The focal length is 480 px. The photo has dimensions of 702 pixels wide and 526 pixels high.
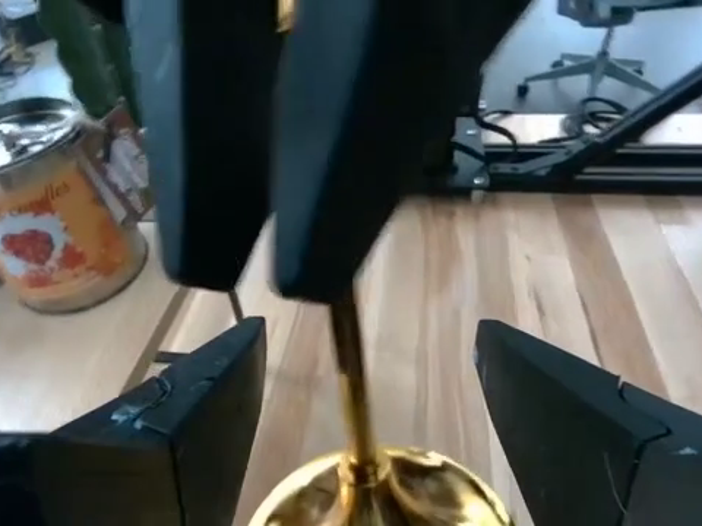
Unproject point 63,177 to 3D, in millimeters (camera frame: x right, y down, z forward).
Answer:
(-132, -39, 212)

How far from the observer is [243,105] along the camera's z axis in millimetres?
67

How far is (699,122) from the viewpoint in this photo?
0.634 meters

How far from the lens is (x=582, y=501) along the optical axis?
71mm

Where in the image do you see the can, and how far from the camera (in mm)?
(35, 205), 209 mm

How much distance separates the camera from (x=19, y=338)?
24.6 cm

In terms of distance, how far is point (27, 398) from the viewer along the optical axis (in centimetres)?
21.9

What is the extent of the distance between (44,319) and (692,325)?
1.659ft

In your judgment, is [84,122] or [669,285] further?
[669,285]

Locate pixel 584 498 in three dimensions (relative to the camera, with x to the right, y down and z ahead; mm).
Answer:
(35, 35, 71)

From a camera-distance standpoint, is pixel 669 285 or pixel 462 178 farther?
pixel 462 178

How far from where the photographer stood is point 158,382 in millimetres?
72

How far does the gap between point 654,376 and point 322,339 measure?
0.903 ft

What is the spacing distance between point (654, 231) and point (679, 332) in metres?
0.148

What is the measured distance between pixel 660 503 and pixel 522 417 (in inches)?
1.21

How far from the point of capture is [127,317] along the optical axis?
252mm

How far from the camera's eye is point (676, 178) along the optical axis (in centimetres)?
56.6

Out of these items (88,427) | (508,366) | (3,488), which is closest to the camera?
(3,488)

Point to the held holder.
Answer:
[364, 437]
